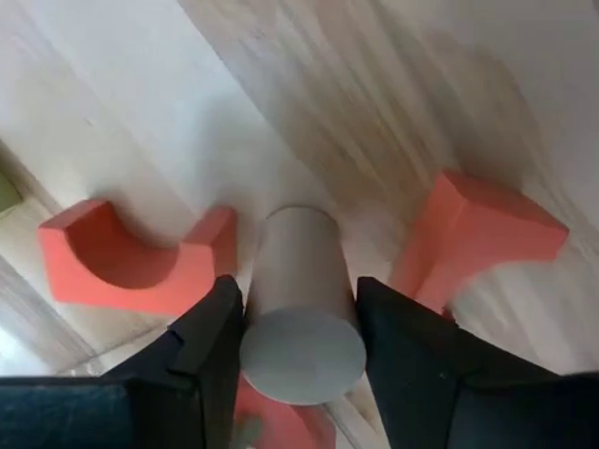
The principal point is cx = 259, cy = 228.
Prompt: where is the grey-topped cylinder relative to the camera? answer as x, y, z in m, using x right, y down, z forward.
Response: 0.010, 0.028, 0.093

